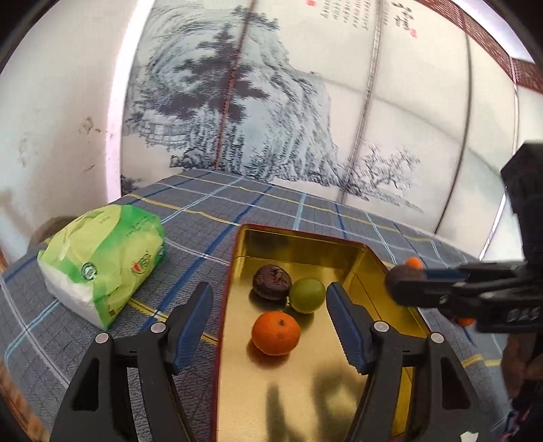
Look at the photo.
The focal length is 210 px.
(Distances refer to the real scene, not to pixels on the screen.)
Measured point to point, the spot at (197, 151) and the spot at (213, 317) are 70.3cm apart.
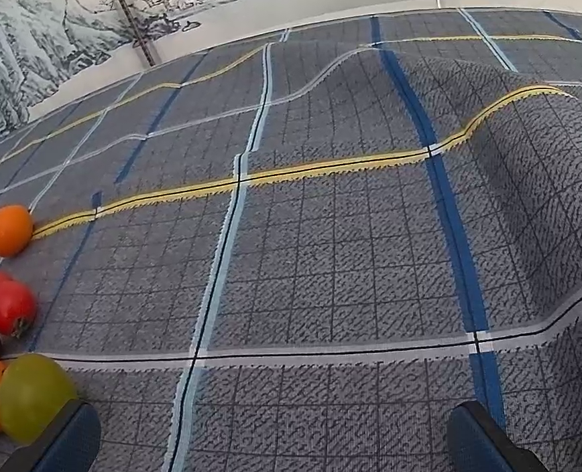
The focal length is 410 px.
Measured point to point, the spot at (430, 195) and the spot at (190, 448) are 14.5cm apart.
